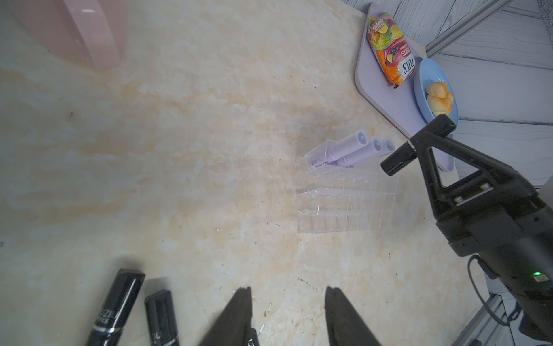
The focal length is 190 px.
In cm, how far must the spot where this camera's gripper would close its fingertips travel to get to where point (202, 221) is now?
13.6

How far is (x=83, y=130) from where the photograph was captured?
0.548ft

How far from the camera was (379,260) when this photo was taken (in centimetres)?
32.5

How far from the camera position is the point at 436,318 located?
38.0 centimetres

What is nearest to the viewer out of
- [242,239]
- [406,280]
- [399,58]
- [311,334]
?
[242,239]

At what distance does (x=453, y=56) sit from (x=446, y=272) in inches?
23.44

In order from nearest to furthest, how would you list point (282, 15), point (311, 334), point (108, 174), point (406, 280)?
point (108, 174) → point (311, 334) → point (282, 15) → point (406, 280)

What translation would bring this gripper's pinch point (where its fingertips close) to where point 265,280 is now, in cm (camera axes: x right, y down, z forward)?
(-2.1, 5.5, 12.8)

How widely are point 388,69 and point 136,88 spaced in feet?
1.492

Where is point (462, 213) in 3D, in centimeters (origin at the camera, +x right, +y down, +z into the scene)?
(15.4, 2.4, 16.6)

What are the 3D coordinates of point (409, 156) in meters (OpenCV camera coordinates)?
(0.129, -0.026, 0.197)

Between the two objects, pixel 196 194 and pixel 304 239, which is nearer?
pixel 196 194

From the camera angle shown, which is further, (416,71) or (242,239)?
(416,71)

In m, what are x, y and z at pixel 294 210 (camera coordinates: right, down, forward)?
(0.015, 0.035, 0.258)

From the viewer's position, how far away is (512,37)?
1.638 feet

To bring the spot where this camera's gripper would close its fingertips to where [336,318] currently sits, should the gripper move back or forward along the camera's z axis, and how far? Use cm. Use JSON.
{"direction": "back", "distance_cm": 2.1}

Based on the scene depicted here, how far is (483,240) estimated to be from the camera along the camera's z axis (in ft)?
0.495

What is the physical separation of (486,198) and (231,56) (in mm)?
301

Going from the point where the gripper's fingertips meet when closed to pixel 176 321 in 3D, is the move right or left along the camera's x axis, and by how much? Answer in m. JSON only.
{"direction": "left", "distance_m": 0.094}

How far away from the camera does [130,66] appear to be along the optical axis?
0.193 meters

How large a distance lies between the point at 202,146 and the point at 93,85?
0.102 m

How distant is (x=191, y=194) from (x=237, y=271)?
91 millimetres

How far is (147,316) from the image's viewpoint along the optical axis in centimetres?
16.1

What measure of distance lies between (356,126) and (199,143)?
0.275m

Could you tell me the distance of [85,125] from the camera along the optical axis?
6.61 inches

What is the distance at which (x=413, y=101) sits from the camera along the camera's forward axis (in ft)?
1.569

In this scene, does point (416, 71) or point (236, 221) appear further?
point (416, 71)
